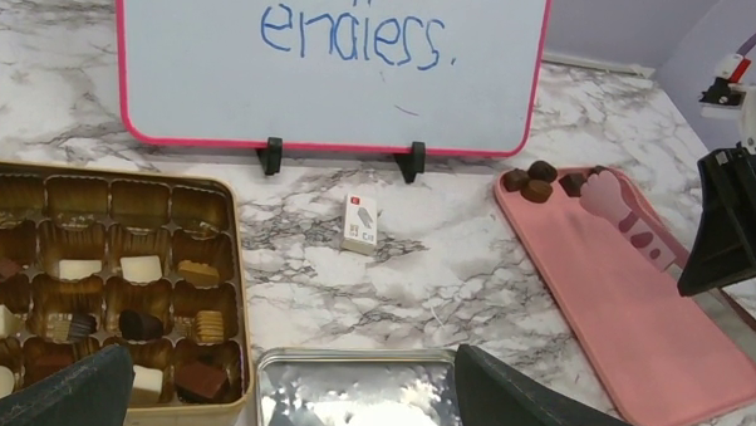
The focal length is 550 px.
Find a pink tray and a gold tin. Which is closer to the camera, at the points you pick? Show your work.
Pink tray: pixel (677, 375), depth: about 53.1 cm
Gold tin: pixel (40, 213), depth: about 38.3 cm
Comparison: 38.3 < 53.1
Closer to the camera: gold tin
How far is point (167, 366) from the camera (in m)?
0.349
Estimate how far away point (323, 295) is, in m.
0.458
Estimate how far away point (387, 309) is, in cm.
47.0
